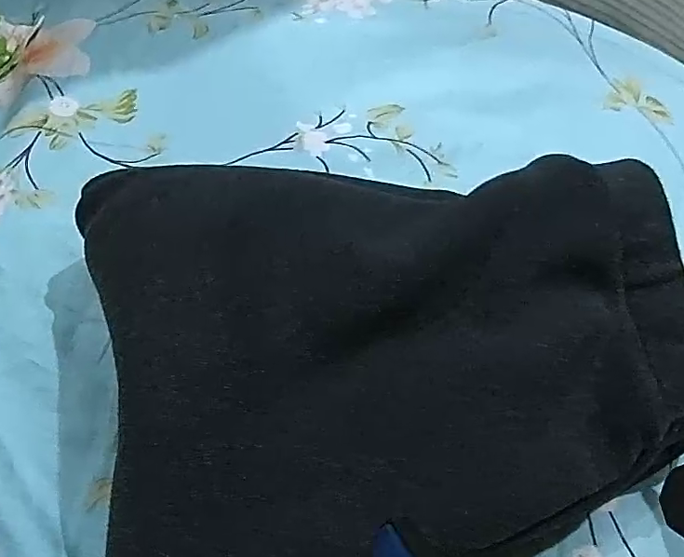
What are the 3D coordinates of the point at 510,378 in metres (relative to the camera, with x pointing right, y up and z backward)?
(0.058, -0.031, -0.187)

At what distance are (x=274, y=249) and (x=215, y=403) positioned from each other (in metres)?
0.06

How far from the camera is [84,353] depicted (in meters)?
0.22

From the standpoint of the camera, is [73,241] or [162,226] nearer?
[162,226]

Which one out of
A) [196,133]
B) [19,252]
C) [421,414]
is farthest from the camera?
[196,133]

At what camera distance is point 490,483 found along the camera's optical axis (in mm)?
168

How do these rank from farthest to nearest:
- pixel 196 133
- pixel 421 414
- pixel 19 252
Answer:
pixel 196 133
pixel 19 252
pixel 421 414

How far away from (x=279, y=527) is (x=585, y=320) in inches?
5.18

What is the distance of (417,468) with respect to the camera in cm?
16.6

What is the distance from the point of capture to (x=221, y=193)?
201mm

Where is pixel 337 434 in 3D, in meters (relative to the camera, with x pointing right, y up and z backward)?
(-0.001, -0.046, -0.166)

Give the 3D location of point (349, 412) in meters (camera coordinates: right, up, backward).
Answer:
(0.003, -0.040, -0.171)

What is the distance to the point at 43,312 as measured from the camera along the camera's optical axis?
0.748 feet

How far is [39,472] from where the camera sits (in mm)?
182

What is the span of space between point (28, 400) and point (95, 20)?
325 mm

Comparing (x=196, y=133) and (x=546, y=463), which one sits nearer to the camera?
(x=546, y=463)

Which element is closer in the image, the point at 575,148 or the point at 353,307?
the point at 353,307

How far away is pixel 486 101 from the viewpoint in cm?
37.3

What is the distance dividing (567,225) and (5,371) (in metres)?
0.23

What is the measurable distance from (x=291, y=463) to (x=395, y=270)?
0.07 m

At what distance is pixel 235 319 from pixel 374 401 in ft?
0.17

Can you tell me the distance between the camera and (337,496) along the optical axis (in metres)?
0.15

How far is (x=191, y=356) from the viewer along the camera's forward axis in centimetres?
16.8
